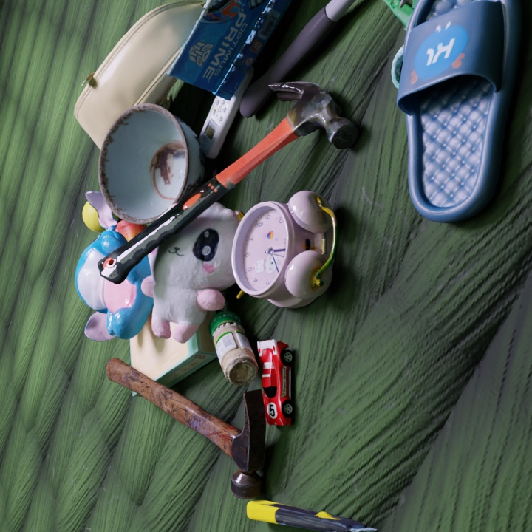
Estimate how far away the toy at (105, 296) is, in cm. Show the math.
Opposite edges: (96, 191), (106, 341)
Actual span across the line of sight ~ 21.4 cm
Span in the image = sqrt((106 - 96)**2 + (341 - 191)**2) = 150 px
Focal length ~ 680 px
Distance from the camera = focal length * actual span / span in the image = 680 * 21.4 / 150 = 97.0 cm
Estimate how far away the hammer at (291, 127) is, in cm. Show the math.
Opposite edges: (98, 268), (351, 120)
Actual span across the line of sight ~ 33.2 cm
Span in the image = sqrt((351 - 98)**2 + (268 - 120)**2) = 293 px
Distance from the camera = focal length * actual span / span in the image = 680 * 33.2 / 293 = 77.1 cm
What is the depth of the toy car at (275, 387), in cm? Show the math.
Opposite edges: (274, 339), (283, 426)
Actual span across the line of sight ~ 9.4 cm
Span in the image = sqrt((283 - 274)**2 + (426 - 339)**2) = 87 px
Distance from the camera = focal length * actual span / span in the image = 680 * 9.4 / 87 = 73.5 cm
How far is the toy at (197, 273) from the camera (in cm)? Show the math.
Opposite edges: (239, 212), (155, 336)
Actual span across the line of sight ~ 18.3 cm
Span in the image = sqrt((239 - 155)**2 + (336 - 212)**2) = 150 px
Distance from the camera = focal length * actual span / span in the image = 680 * 18.3 / 150 = 83.0 cm
